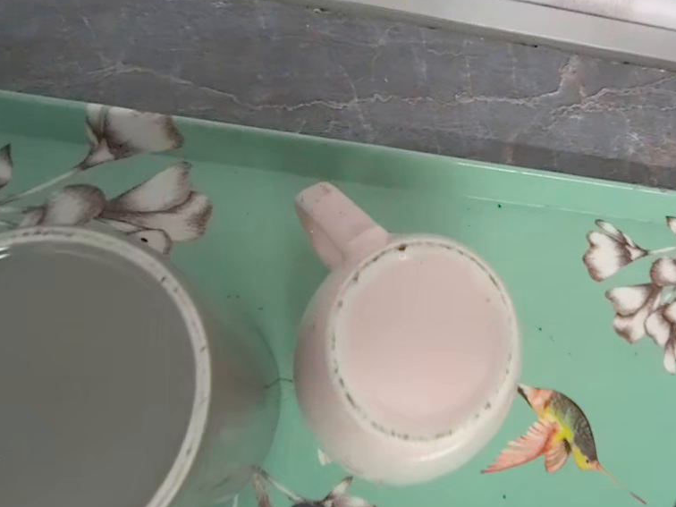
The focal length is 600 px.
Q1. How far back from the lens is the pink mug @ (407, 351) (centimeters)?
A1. 16.6

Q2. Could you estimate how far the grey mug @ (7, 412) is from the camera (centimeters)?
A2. 15.6

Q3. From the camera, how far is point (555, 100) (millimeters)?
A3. 299

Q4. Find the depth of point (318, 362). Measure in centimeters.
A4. 17.0

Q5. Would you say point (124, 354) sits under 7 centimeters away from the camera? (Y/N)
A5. N

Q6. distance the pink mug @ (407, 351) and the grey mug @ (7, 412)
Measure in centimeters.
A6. 8.8

